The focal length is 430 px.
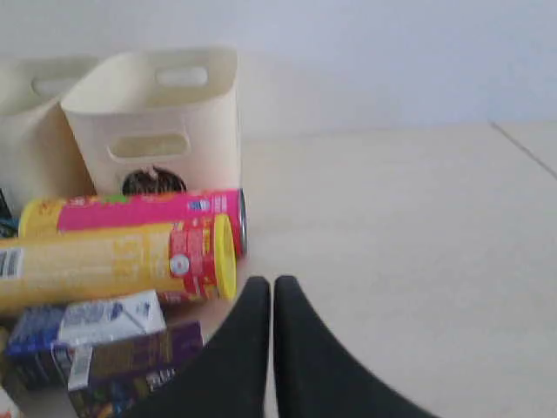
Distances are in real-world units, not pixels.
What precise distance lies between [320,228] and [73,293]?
25.1 cm

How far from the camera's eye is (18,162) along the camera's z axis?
437mm

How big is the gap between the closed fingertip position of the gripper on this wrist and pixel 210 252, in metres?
0.24

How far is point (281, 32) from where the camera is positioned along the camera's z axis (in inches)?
24.19

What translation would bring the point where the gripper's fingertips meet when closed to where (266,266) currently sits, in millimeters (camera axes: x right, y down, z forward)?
(-10, 42, 304)

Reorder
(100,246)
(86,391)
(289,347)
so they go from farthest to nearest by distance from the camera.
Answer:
(100,246)
(86,391)
(289,347)

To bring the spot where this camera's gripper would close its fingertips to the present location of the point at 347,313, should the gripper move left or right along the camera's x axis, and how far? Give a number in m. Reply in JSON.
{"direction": "right", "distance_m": 0.060}

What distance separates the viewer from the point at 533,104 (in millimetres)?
686

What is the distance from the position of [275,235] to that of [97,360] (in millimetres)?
224

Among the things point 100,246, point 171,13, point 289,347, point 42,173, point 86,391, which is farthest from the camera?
point 171,13

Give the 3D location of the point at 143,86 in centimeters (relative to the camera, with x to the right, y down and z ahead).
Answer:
(-19.6, -15.3, 63.0)

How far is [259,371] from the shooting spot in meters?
0.07

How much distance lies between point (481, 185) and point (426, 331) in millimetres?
265

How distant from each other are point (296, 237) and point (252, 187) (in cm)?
12.6

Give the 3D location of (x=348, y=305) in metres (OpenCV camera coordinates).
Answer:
(0.062, 0.099, 0.373)

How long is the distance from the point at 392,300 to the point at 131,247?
0.23m

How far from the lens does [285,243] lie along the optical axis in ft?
1.49

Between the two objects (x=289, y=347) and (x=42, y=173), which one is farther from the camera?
(x=42, y=173)

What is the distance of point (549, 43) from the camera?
2.087ft

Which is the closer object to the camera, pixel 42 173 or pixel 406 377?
pixel 406 377

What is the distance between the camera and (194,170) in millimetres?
454

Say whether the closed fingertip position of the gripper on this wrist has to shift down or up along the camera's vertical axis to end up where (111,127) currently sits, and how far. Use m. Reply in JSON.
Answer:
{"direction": "up", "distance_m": 0.093}

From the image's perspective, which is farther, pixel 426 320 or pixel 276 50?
pixel 276 50

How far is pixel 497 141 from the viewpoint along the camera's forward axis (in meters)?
0.65

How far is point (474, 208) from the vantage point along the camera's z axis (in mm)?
494

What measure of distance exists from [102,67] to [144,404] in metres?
0.56

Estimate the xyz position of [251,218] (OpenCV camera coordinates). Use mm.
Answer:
(-29, 32, 501)
